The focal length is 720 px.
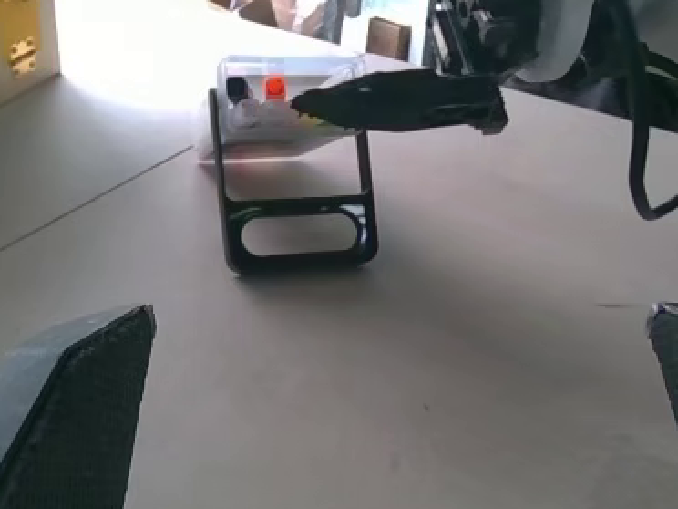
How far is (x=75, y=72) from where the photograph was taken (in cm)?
53.1

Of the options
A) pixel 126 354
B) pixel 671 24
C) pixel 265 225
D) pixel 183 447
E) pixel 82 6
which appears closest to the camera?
pixel 126 354

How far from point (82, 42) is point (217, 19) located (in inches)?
5.67

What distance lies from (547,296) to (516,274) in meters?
0.02

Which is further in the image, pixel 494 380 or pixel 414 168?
pixel 414 168

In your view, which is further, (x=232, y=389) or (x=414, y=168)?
(x=414, y=168)

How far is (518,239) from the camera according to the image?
404mm

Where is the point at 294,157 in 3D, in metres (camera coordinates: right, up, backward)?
(-0.027, 0.058, -0.441)

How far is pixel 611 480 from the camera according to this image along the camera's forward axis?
0.26m

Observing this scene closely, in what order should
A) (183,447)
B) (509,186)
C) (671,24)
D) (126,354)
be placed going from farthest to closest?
(509,186) > (671,24) > (183,447) > (126,354)

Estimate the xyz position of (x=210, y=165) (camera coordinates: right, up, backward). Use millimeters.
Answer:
(-77, 53, -435)

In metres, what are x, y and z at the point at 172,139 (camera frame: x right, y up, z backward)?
(-0.105, 0.072, -0.457)

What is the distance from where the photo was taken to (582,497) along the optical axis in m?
0.25

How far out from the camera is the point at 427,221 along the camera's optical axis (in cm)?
40.7

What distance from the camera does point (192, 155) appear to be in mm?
442

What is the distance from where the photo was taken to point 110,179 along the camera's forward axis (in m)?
0.41

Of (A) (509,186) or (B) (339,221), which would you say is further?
(A) (509,186)

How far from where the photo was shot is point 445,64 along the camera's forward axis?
12.46 inches

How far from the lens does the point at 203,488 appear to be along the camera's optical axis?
0.23 meters

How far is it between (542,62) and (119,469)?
0.26 metres

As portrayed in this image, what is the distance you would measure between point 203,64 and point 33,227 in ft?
0.85

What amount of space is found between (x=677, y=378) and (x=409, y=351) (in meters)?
0.22

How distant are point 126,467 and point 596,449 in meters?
0.23
